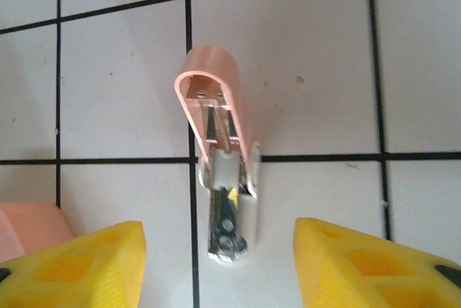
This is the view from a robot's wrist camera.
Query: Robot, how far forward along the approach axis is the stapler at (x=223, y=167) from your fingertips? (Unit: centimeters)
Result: I'd say 6 centimeters.
